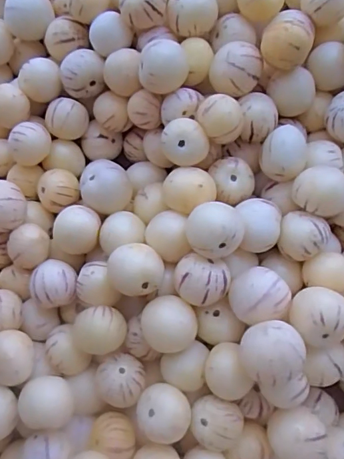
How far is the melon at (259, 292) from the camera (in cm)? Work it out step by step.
Edges: (228, 295), (291, 295)
Physical size: about 5.7 cm
Apparent size = 291 - 228 = 63 px
Focal length: about 450 px
Distance = focal length * physical size / apparent size = 450 * 5.7 / 63 = 40.7 cm
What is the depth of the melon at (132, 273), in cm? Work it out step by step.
Edges: (107, 269), (164, 269)
Physical size: about 5.4 cm
Apparent size = 164 - 107 = 57 px
Distance = focal length * physical size / apparent size = 450 * 5.4 / 57 = 42.6 cm
